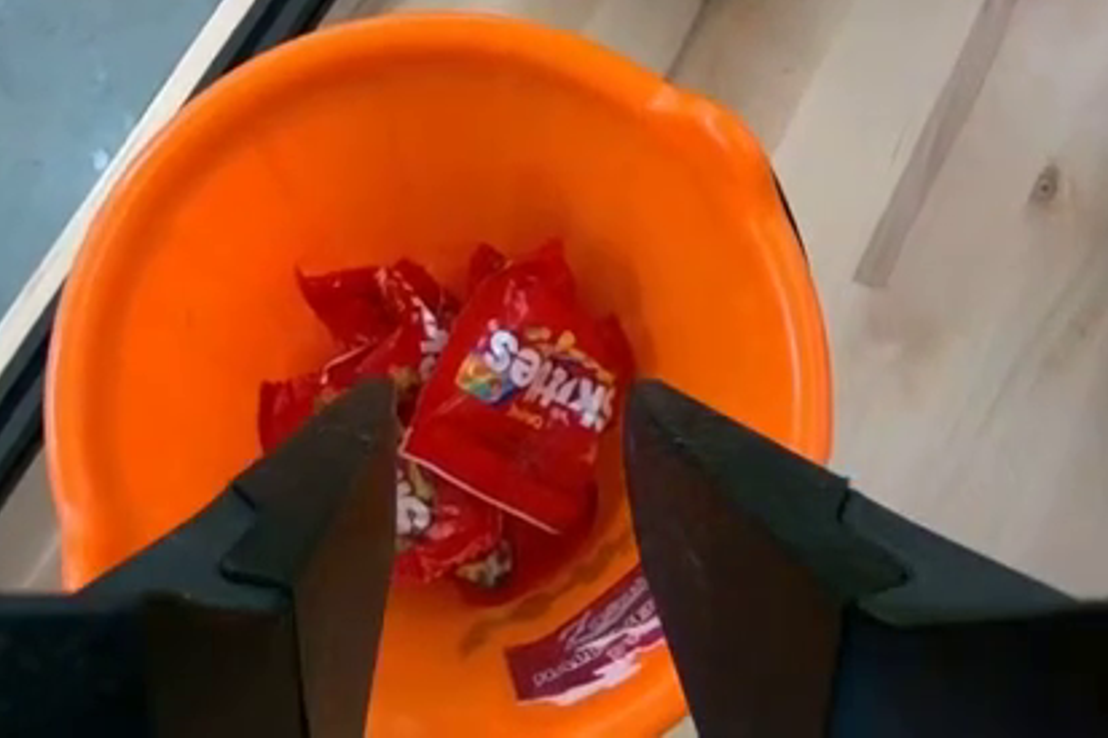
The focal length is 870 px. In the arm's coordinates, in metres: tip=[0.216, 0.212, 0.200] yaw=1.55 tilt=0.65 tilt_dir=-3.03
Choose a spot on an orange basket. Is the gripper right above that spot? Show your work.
Orange basket: pixel (148, 229)
Going straight down, the gripper lands at: (524, 478)
Gap right in the image: about -0.085 m
Gap up in the image: about 0.054 m
Image right, in the arm's axes = (cos(yaw), sin(yaw)) = (cos(1.55), sin(1.55)) = (0.021, 1.000)
Image up, in the arm's axes = (-sin(yaw), cos(yaw)) = (-1.000, 0.021)
Move = gap right * image right + gap up * image up = -0.085 * (0.021, 1.000) + 0.054 * (-1.000, 0.021) = (-0.056, -0.084) m
Goal = tip + move = (0.216, 0.212) + (-0.056, -0.084) = (0.160, 0.128) m
Distance to move = sqrt((-0.056)^2 + (-0.084)^2) = 0.101 m
Lined up (within 0.02 m)? 0.101 >= 0.02, so no
